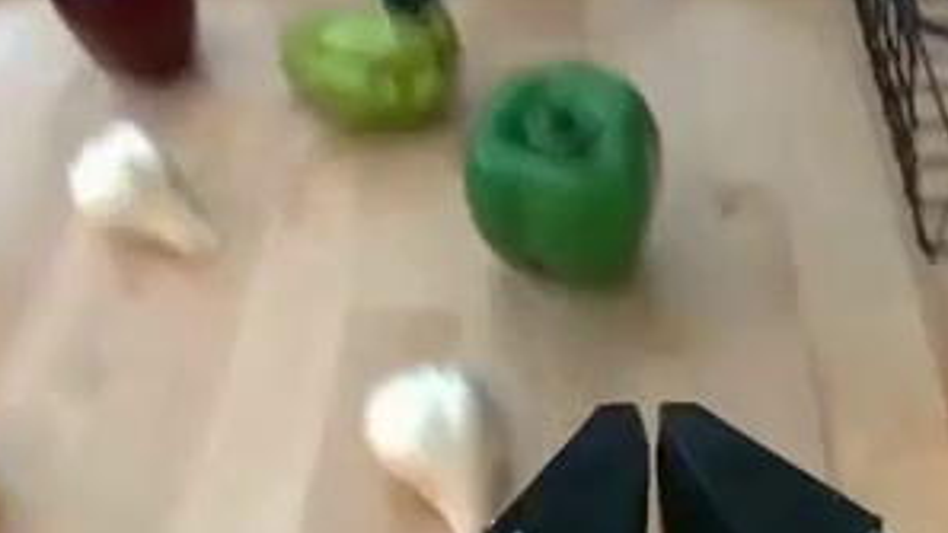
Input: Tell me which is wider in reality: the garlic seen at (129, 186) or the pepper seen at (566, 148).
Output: pepper
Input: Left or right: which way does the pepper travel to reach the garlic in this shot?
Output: left
